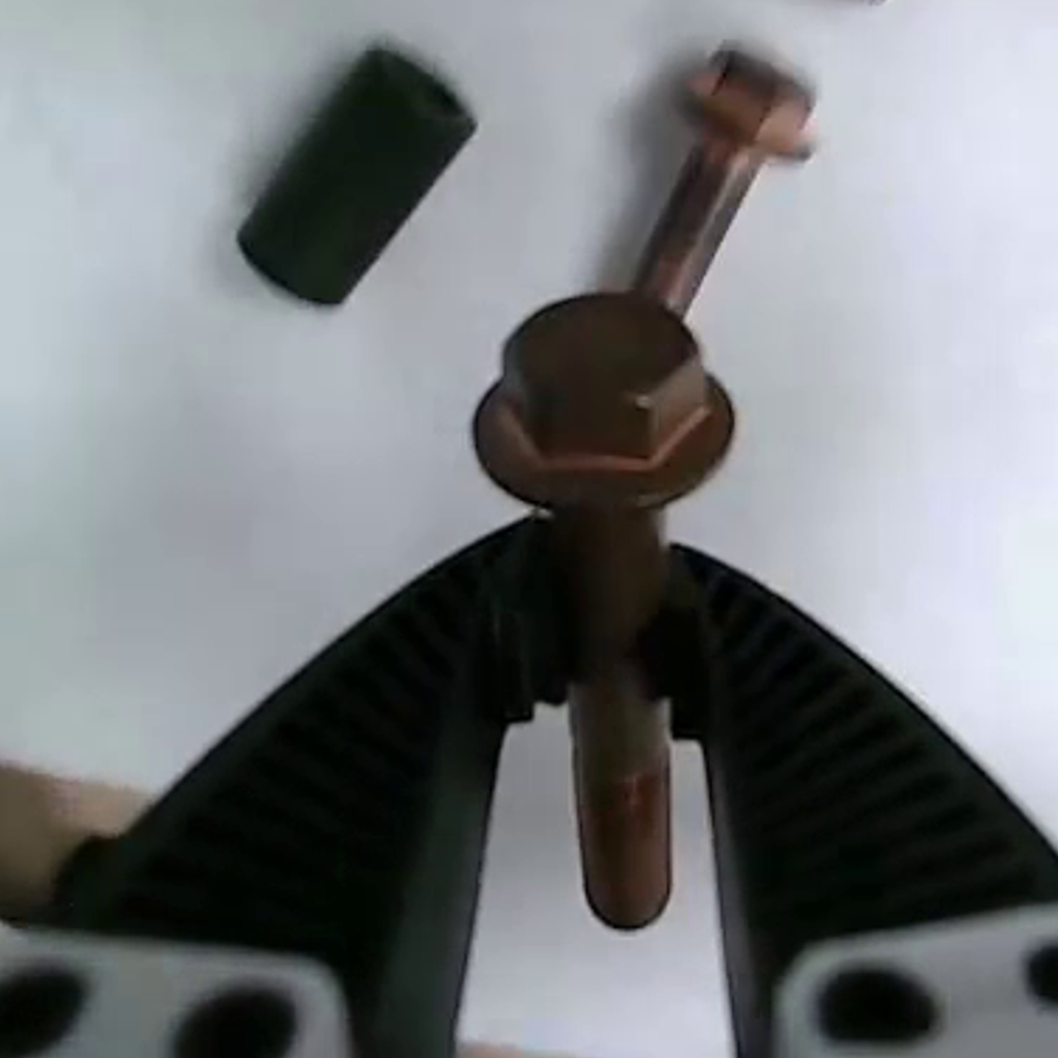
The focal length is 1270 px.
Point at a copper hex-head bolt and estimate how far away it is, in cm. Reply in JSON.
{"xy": [749, 105], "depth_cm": 17.0}
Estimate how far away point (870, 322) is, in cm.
19.6
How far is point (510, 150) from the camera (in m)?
0.18
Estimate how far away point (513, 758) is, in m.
0.23
